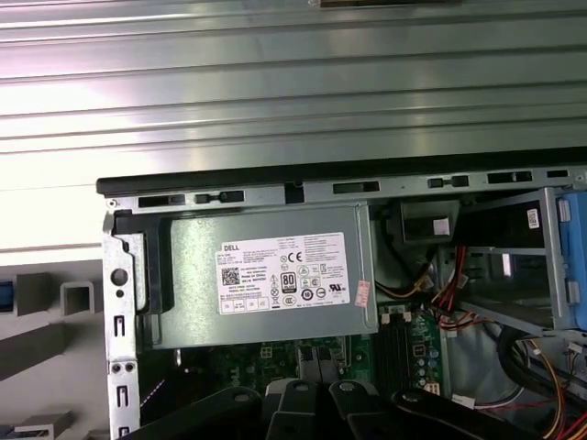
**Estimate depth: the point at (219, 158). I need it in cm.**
The camera is 37.9 centimeters from the point at (219, 158).

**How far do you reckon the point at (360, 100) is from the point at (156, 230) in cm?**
It comes to 27.0 centimeters.

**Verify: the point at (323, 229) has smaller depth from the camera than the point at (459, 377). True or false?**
True

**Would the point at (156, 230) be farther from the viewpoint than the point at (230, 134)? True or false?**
False

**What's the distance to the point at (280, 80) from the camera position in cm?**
Depth: 38.5 centimeters.

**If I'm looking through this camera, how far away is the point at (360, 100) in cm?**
The point at (360, 100) sits about 38.5 centimeters away.

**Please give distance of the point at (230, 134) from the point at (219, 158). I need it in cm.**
Straight line: 2.8 centimeters.

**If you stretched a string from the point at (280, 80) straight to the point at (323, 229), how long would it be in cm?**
The distance is about 23.2 centimeters.

